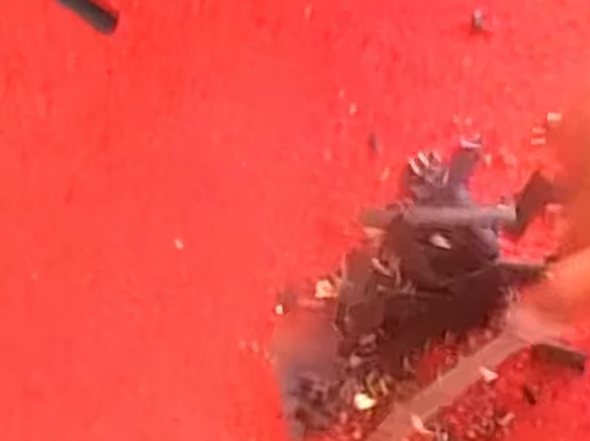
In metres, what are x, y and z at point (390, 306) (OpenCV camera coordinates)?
(0.035, 0.032, 0.360)

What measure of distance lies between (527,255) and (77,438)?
19.0cm

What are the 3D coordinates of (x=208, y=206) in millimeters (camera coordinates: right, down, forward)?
(-34, -6, 380)

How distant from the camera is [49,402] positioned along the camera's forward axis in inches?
14.51

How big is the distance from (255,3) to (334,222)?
98 mm

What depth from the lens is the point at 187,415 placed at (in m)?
0.370

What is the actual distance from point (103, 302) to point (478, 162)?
0.160 meters

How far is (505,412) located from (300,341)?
8.3 centimetres

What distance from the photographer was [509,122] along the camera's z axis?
39.8 centimetres

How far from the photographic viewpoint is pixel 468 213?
1.255 ft

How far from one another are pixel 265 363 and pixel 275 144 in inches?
3.40

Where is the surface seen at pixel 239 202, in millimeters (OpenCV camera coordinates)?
(-22, -7, 381)

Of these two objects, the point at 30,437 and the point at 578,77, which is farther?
the point at 578,77

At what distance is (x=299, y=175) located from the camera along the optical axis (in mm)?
384

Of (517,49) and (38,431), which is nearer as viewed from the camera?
(38,431)

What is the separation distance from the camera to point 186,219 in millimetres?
379

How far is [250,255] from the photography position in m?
0.380

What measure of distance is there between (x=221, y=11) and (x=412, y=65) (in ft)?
0.270

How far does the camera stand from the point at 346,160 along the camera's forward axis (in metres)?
0.388

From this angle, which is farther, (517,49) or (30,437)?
(517,49)

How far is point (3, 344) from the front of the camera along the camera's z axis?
14.55 inches
